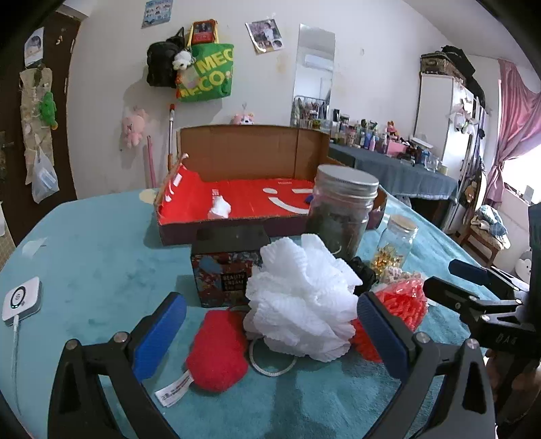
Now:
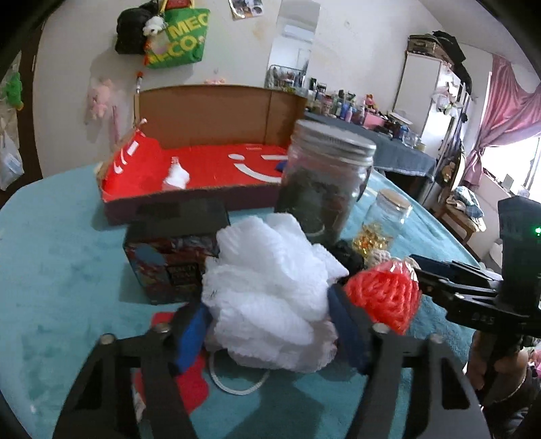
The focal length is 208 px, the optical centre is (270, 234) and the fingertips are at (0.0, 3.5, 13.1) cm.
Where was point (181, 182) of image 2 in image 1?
[224, 212]
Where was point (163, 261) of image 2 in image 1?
[219, 270]
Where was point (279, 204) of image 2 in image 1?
[306, 230]
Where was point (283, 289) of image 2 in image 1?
[305, 291]
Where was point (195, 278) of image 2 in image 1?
[242, 285]
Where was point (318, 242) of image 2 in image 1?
[340, 257]
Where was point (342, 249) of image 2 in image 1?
[356, 262]
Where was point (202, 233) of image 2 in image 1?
[251, 250]
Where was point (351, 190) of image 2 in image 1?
[361, 218]
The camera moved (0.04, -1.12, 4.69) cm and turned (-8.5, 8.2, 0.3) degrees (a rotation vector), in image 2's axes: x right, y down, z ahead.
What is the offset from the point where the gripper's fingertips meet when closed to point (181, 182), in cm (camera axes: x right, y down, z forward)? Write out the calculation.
Same point in image 1: (224, 212)
Lens distortion: small
With the camera's turn undone = (224, 212) rotated by (8.5, -8.2, -0.3) degrees = (189, 179)
Disparity in x = 189 - 181 = 8 px, too small to triangulate
Depth ≈ 24.4 cm
Right of the camera ≈ -11.5 cm
Down from the camera ≈ -6.7 cm
From the fingertips = (right, down, depth) - fingertips = (-11.5, -6.7, 24.4) - (0.0, 3.5, 13.1) = (-11.5, -10.2, 11.3) cm
Is that point where the fingertips would close? no
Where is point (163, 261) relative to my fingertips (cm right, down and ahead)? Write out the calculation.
Same point in image 1: (219, 270)
Lens distortion: too large to triangulate
Depth ≈ 11.4 cm
Right of the camera ≈ -6.6 cm
Down from the camera ≈ 1.7 cm
From the fingertips = (right, down, depth) - fingertips = (-6.6, 1.7, 11.4) - (0.0, 3.5, 13.1) = (-6.6, -1.8, -1.7) cm
Is that point where the fingertips would close? no
